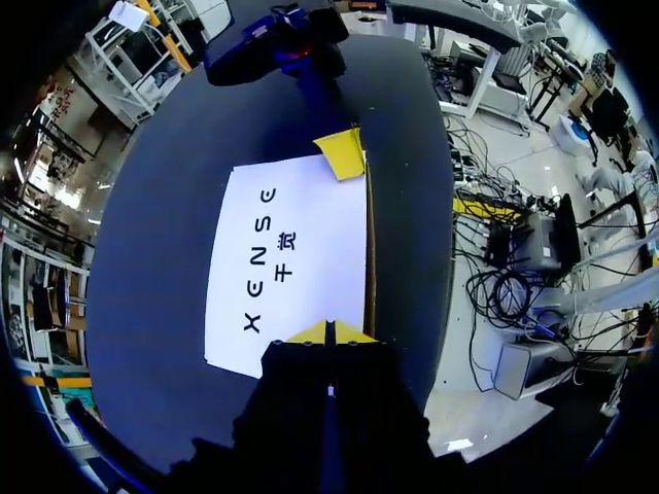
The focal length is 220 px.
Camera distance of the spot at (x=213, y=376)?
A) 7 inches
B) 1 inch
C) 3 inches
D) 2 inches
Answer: A)
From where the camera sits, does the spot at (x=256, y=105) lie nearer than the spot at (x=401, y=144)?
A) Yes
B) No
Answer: B)
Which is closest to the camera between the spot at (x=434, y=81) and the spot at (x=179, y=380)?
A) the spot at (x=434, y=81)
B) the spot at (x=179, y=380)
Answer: B)
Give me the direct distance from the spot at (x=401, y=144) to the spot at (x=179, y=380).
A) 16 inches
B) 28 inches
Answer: A)
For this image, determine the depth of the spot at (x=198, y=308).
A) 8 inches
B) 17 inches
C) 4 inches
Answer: A)
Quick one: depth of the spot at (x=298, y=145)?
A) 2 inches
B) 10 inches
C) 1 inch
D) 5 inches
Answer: B)
